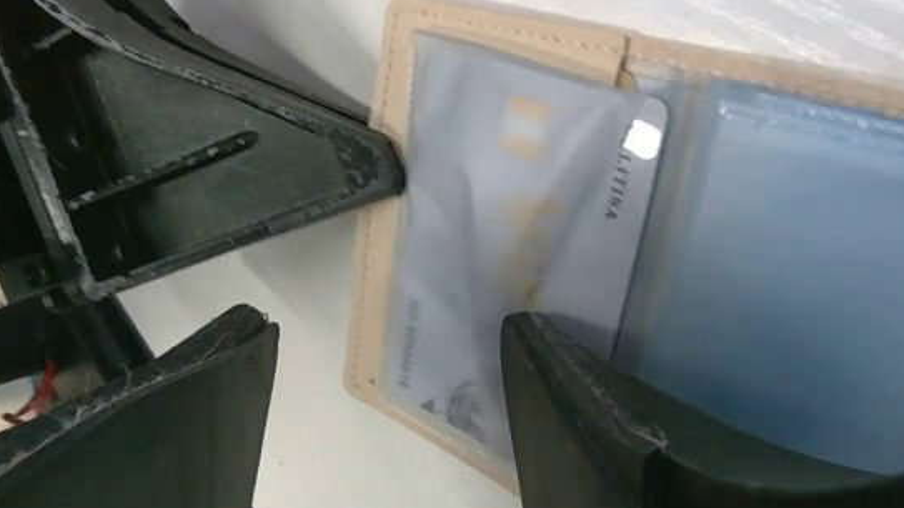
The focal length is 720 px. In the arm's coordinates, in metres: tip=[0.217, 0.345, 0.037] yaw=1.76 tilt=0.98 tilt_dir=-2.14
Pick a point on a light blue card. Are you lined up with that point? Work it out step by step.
Light blue card: pixel (515, 215)
Where the gripper would land if it went straight down: (481, 292)
Error right in the picture ≈ 0.009 m
Error up in the picture ≈ 0.021 m
Picture right, in the arm's axes = (cos(yaw), sin(yaw)) = (cos(1.76), sin(1.76)) = (-0.188, 0.982)
Picture up, in the arm's axes = (-sin(yaw), cos(yaw)) = (-0.982, -0.188)
Move = error right × picture right + error up × picture up = 0.009 × (-0.188, 0.982) + 0.021 × (-0.982, -0.188) = (-0.022, 0.005) m
Goal = tip + move = (0.217, 0.345) + (-0.022, 0.005) = (0.195, 0.350) m
Length of the move = √((-0.022)² + 0.005²) = 0.023 m
Lined up (within 0.02 m)? 0.023 ≥ 0.02, so no
